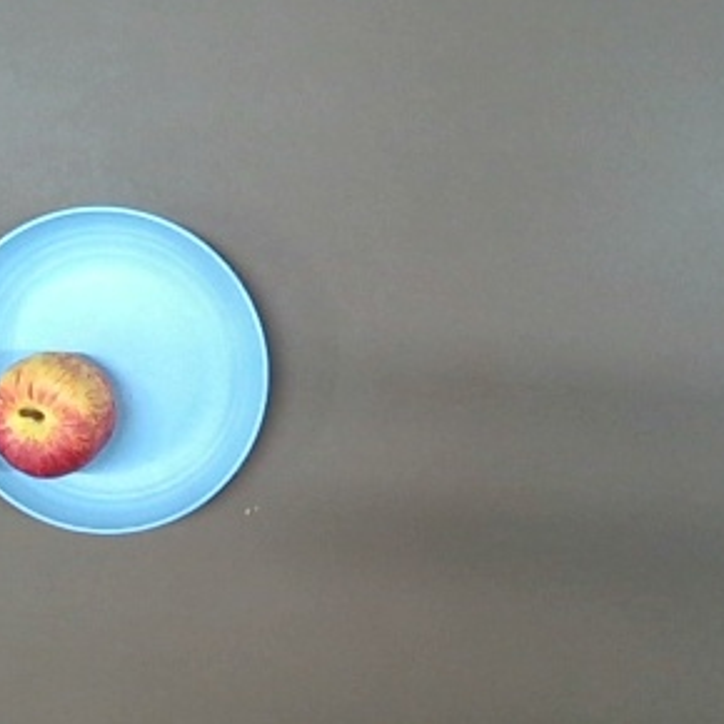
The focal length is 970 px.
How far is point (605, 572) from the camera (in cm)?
63.6
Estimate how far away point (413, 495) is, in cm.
62.6
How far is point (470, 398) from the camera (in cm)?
61.5
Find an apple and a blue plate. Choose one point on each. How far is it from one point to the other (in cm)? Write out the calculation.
Apple: pixel (48, 415), depth: about 55.1 cm
Blue plate: pixel (176, 313), depth: about 59.8 cm
Gap in the image plane: about 9.3 cm
Depth gap = 59.8 - 55.1 = 4.7 cm
Distance = sqrt(gap in the image plane^2 + depth gap^2) = sqrt(9.3^2 + 4.7^2) = 10.4 cm
